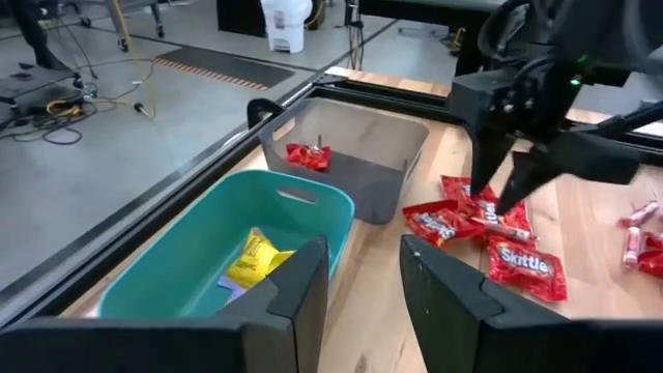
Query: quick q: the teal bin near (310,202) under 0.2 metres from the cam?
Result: No
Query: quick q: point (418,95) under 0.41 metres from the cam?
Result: No
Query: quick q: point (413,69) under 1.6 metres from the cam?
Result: No
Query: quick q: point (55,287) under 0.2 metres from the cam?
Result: No
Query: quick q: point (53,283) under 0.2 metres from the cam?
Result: No
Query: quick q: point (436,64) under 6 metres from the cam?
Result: Yes
